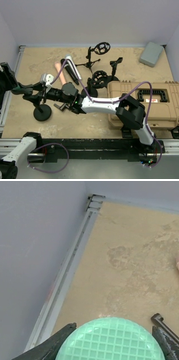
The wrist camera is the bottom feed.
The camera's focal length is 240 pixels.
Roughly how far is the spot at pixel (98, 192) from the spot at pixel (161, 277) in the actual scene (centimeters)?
38.0 centimeters

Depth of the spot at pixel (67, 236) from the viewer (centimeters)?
75.4 centimeters

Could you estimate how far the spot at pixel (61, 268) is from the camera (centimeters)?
72.4 centimeters

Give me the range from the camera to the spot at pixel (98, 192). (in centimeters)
84.2 centimeters

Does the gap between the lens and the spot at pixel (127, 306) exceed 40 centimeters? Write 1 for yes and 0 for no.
1

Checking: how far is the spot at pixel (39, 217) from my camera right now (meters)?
0.598 meters

